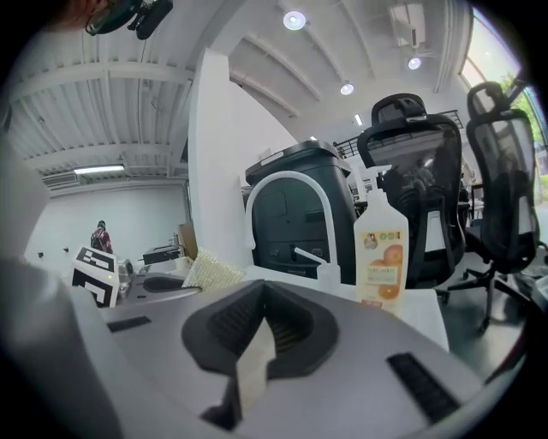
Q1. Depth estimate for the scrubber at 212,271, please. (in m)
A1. 0.196 m

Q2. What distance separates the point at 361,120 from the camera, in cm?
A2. 370.8 cm

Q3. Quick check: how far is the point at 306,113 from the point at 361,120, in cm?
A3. 225.1 cm

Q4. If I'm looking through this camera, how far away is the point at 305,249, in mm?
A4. 570 mm

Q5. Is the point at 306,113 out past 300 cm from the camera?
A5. yes

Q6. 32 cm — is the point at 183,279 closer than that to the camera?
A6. yes

